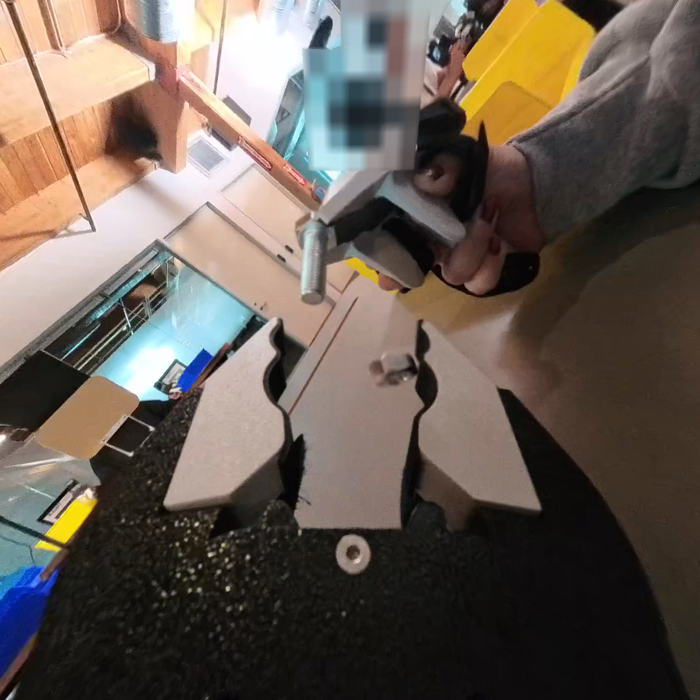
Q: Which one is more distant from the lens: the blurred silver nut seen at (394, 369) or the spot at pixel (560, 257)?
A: the spot at pixel (560, 257)
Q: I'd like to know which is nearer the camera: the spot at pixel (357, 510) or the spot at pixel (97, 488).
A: The spot at pixel (357, 510) is closest.
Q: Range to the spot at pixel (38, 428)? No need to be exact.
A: It's about 125 centimetres away.
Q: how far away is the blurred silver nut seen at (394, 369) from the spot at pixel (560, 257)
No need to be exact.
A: Best guess: 16 centimetres.
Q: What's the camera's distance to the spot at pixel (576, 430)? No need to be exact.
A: 14 centimetres or so.
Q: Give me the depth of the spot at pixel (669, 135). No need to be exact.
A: Estimated at 15 centimetres.
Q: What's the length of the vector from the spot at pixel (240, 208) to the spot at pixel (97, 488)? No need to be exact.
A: Straight line: 408 centimetres.
